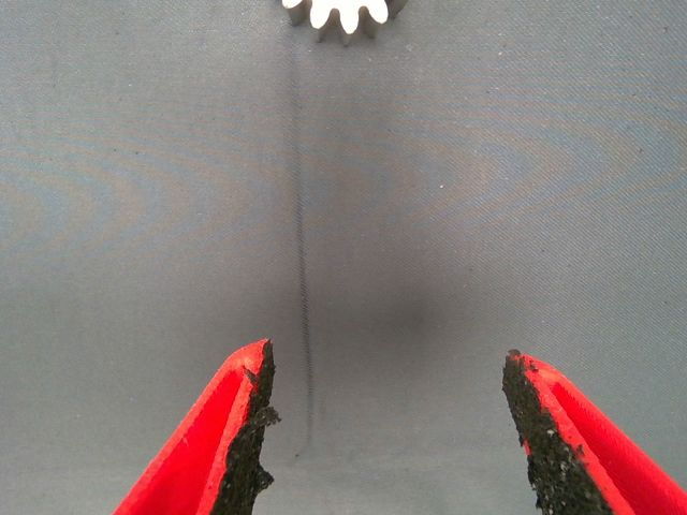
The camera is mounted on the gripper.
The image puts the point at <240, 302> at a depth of 193 millimetres.
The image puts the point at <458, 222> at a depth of 187 millimetres.
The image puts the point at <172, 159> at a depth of 169 millimetres.
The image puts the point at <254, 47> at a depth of 156 millimetres.
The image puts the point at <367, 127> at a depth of 169 millimetres.
